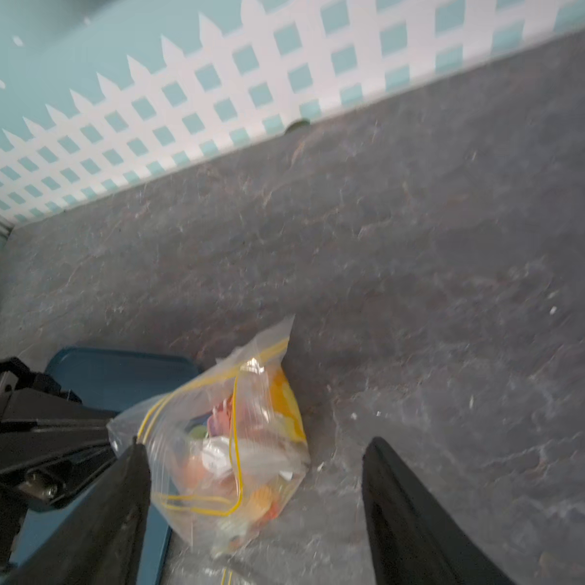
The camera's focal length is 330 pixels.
How far to the side of the end effector does the ziploc bag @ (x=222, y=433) lie?
Answer: 1.7 cm to the left
Tool tip moves 9 cm along its heading. Still short of the ziploc bag afterwards? True or false?
Answer: false
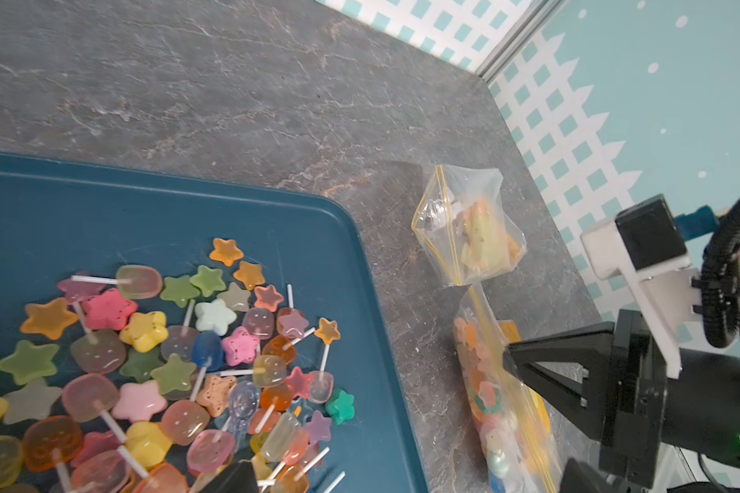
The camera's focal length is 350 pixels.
How far to the side of the end effector does the tray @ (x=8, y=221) lie?
Answer: 22.3 cm to the left
Tool tip moves 22 cm along its heading. Still short of the tray afterwards? True or false?
Answer: false
